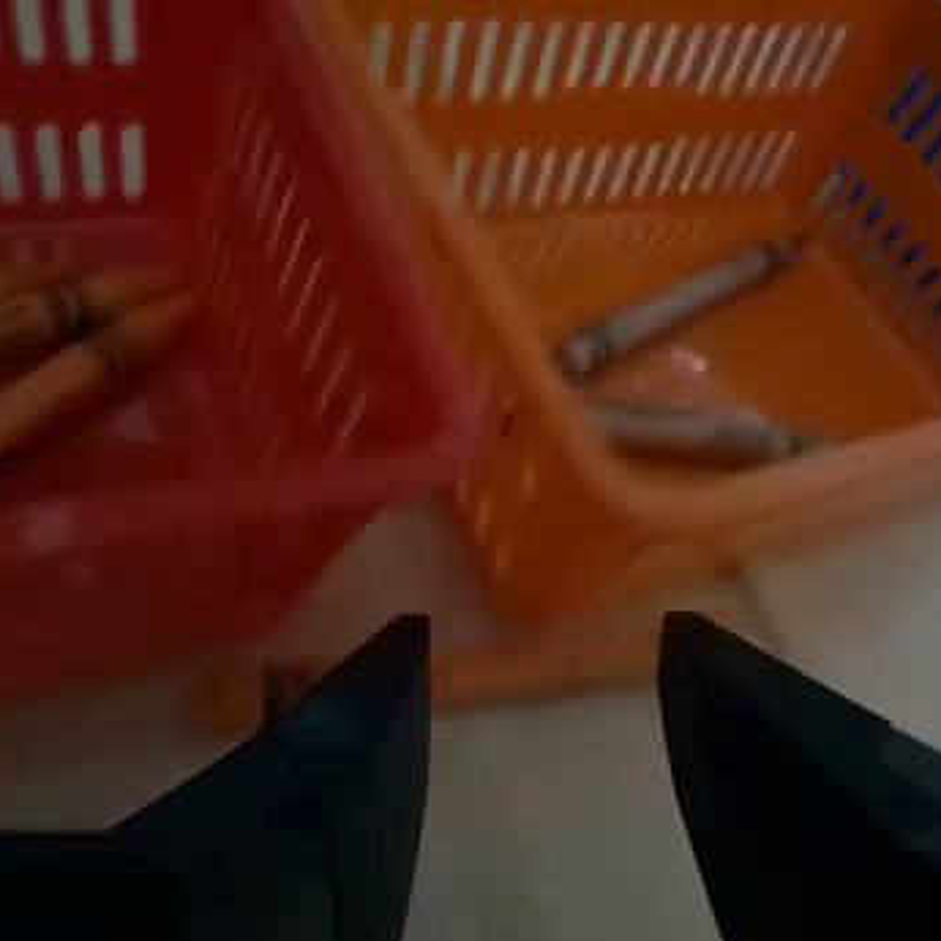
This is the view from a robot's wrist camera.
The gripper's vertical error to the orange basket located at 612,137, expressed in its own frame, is 6.1 cm up.
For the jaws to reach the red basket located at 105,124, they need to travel 7.2 cm left, 6.2 cm up and 6.7 cm forward.
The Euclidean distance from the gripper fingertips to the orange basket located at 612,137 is 12.5 cm.
